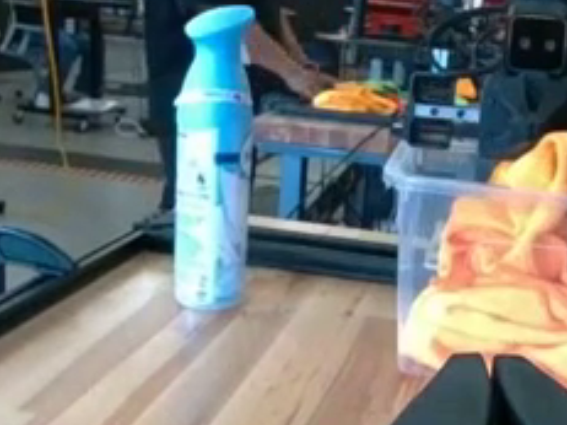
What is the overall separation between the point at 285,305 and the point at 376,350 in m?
0.116

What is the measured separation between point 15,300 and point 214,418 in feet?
0.718

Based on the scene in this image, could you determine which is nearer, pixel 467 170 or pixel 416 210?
pixel 416 210

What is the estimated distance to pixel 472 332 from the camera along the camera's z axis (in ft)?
1.818

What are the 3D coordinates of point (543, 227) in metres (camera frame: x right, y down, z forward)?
(0.173, 0.009, 0.511)

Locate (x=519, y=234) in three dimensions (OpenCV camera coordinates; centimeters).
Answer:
(16.0, 1.5, 52.2)

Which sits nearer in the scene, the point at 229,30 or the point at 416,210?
the point at 416,210

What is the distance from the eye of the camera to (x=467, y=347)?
22.02 inches

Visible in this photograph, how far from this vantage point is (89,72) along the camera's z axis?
5.532 metres

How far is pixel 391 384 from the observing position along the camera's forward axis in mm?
556

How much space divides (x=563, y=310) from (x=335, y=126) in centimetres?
134.5

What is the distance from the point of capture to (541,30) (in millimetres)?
568

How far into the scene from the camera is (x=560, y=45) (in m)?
0.568

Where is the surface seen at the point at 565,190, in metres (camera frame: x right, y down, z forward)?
(0.189, -0.015, 0.513)

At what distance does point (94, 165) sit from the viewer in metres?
5.013

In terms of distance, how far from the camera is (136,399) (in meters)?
0.528

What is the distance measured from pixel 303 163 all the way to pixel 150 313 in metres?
1.296

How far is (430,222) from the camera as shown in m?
0.533

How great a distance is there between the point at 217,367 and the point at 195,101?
208 mm

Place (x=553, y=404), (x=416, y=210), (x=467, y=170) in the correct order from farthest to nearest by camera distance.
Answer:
1. (x=467, y=170)
2. (x=416, y=210)
3. (x=553, y=404)

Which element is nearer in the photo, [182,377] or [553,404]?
[553,404]

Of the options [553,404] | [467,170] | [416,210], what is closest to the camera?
[553,404]

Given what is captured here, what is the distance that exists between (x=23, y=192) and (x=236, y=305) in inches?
150.42
